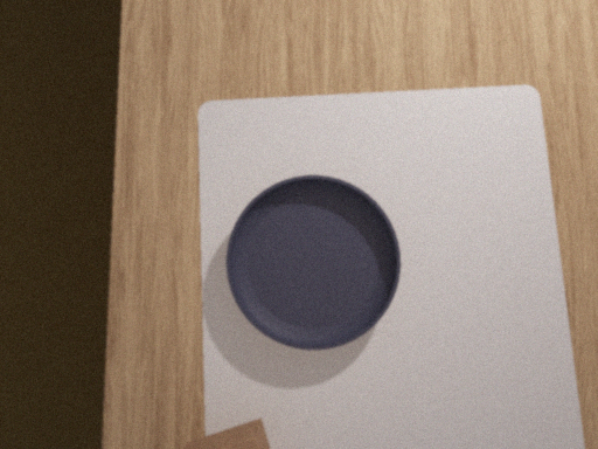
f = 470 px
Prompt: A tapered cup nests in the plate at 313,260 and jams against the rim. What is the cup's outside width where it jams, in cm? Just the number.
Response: 16

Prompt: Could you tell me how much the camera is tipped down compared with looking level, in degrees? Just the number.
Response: 82

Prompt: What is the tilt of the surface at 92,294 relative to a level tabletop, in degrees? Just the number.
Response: 90

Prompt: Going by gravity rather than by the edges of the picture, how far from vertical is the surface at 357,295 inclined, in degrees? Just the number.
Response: 90

